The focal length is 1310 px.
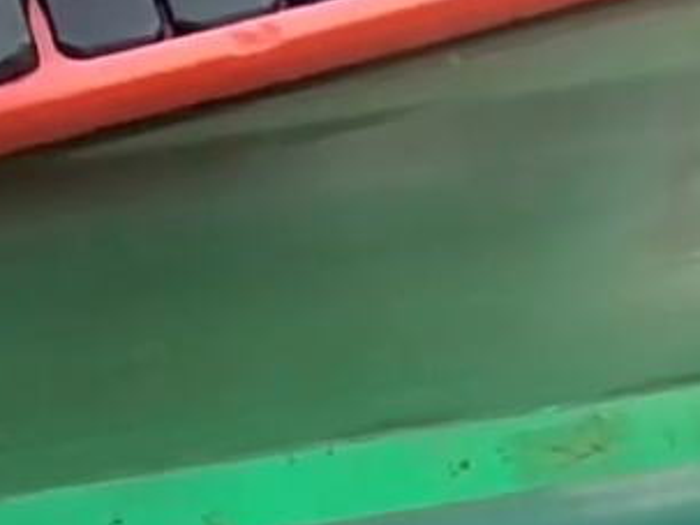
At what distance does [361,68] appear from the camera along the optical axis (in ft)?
2.197

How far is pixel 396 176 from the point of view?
2.231 feet

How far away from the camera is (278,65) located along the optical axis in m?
0.639

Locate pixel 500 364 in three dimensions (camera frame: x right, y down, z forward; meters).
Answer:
(0.079, 0.054, 0.702)

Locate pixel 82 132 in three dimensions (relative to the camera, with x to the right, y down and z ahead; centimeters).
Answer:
(-12.8, -6.2, 62.2)

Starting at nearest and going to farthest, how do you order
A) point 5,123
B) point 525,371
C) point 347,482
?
point 347,482
point 5,123
point 525,371

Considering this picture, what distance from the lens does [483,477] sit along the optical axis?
0.461 m

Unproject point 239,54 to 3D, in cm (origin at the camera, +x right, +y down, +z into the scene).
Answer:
(-5.4, -9.9, 63.1)

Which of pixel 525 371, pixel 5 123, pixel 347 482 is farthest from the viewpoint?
pixel 525 371

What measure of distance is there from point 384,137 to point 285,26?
0.080 meters

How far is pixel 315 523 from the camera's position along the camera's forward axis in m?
0.445

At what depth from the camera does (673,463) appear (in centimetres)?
45.8

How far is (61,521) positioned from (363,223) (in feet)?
0.901

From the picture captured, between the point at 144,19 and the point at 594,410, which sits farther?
the point at 144,19

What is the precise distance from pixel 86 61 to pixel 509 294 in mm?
253

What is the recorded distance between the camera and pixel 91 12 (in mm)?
640

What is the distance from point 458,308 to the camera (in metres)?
0.692

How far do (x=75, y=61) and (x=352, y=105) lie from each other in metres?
0.142

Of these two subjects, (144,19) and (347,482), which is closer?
(347,482)

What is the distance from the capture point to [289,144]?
25.92 inches

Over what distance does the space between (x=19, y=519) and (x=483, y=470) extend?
6.43 inches

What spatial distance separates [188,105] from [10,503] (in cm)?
24.6
